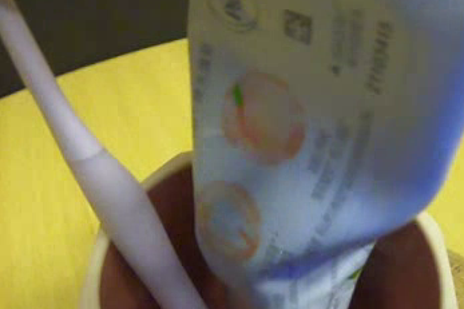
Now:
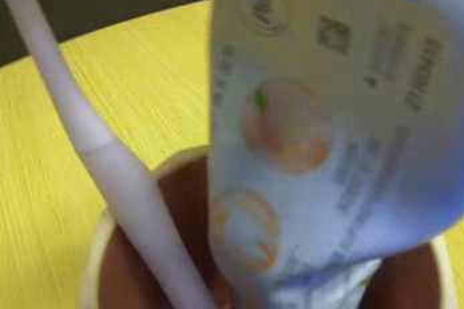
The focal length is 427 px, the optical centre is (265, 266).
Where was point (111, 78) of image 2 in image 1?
hidden
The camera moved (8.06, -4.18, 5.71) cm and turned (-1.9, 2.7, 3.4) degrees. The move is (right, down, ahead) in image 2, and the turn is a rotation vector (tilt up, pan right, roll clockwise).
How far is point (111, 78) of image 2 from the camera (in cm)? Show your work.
Match in image 1: hidden, so can't triangulate
Estimated depth: about 29.7 cm
